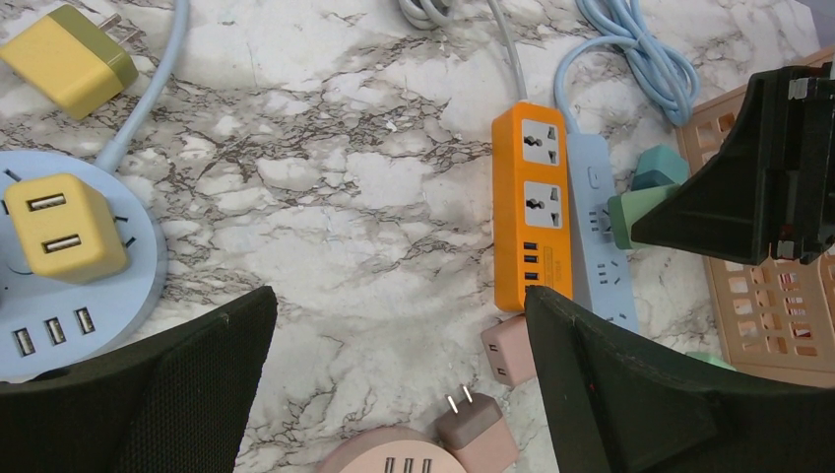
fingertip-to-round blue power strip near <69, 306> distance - 17.2 cm
